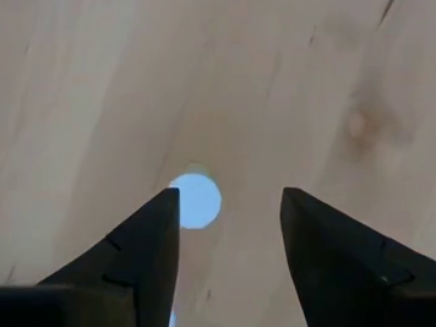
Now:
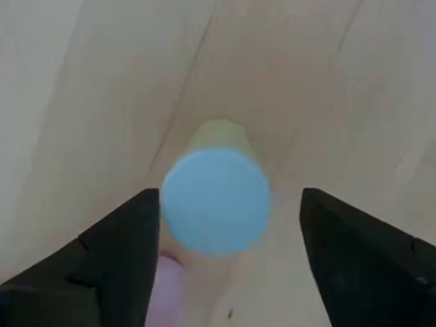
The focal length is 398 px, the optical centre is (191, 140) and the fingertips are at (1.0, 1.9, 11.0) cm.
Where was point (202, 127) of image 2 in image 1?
[183, 167]
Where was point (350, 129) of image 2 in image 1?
[272, 167]
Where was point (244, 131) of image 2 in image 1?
[209, 170]
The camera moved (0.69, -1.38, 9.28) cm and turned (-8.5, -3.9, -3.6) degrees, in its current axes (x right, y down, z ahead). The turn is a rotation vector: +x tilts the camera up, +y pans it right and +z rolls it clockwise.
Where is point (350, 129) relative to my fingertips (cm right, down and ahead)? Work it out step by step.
Match in image 1: (272, 167)
Lens distortion: small
Corrected for the turn = (272, 167) rotated by (8.5, 3.9, 3.6) degrees = (301, 114)
Shift in x = 301 - 350 = -49 px
Pixels from centre = 301 - 191 = 110 px
Depth = (focal length * move right - pixels from centre * move ahead) / shift = (398 * 0.69 - 110 * 9.28) / (-49) = (274.62 - 1020.8) / (-49) = -746.18 / (-49) = 15.2 cm
Right of the camera = (x - centre x) * depth / focal length = (350 - 191) * 15.2 / 398 = 6.1 cm
Down from the camera = (y - centre y) * depth / focal length = (129 - 140) * 15.2 / 398 = -0.4 cm
Offset = (right, down, depth) - fingertips = (6.1, -0.4, 15.2) - (1.0, 1.9, 11.0) = (5.1, -2.3, 4.2) cm
Between the fingers? no
